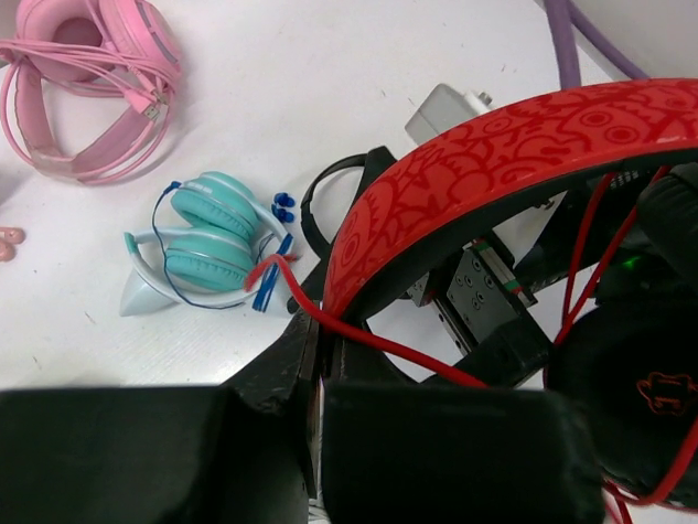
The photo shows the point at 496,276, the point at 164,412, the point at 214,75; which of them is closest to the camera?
the point at 164,412

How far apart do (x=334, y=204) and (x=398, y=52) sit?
0.785 feet

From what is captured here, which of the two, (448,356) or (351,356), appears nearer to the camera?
(351,356)

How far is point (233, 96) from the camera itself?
539 mm

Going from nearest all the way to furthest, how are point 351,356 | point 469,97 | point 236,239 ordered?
point 351,356 → point 469,97 → point 236,239

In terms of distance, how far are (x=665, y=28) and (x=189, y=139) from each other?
2.082 feet

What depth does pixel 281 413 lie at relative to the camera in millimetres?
59

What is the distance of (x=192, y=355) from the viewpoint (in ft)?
1.50

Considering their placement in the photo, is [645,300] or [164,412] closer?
[164,412]

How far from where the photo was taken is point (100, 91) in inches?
20.17

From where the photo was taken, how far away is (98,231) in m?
0.48

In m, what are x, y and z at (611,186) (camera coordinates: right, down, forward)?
(0.121, -0.035, 0.198)

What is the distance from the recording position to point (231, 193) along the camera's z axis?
43.2 cm

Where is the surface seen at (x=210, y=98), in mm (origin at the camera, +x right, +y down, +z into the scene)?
(-172, -202, 534)

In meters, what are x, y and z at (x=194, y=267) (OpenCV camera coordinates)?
(-0.144, 0.005, 0.405)

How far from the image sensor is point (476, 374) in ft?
0.66

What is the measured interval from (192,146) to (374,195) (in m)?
0.46

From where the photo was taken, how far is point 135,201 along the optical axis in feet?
1.61

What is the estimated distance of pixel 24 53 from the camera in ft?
1.43

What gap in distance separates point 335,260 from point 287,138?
447 mm

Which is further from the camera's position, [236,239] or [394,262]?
[236,239]

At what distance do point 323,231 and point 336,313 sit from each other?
398mm

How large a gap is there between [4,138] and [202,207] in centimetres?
27.4
